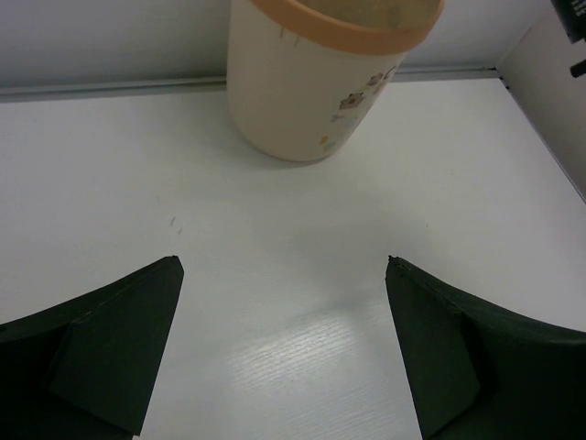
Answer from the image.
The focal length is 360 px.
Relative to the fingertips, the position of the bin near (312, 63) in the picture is higher.
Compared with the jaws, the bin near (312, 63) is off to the right.
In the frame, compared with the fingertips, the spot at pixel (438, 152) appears higher.
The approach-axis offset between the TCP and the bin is 283 mm.
